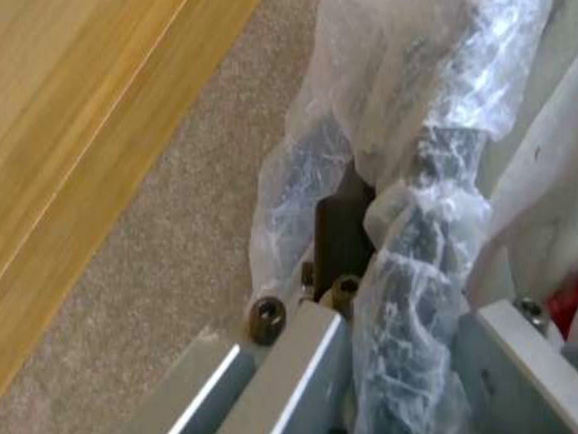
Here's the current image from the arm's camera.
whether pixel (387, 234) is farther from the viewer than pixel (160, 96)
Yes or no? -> No
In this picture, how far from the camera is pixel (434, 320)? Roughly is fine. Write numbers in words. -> Nine centimetres
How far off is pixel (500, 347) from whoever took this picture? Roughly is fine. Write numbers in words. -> Eight centimetres
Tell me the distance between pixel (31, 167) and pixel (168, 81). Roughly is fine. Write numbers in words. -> Twelve centimetres
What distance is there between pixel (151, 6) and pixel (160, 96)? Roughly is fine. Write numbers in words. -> Six centimetres
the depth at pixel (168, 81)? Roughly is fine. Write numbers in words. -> Thirty-nine centimetres
